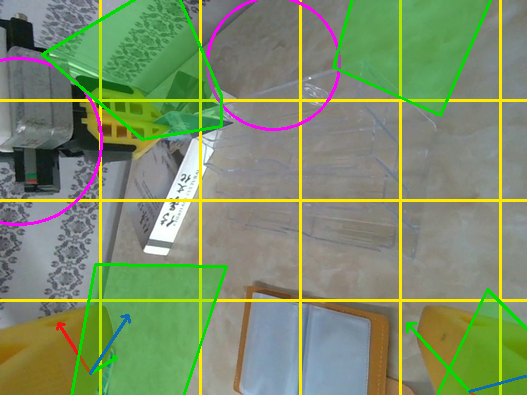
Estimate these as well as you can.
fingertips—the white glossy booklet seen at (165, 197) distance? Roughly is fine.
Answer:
42 cm
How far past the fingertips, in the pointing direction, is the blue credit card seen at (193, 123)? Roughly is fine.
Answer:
19 cm
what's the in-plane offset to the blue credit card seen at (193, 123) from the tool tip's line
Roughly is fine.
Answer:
left 5 cm and up 2 cm
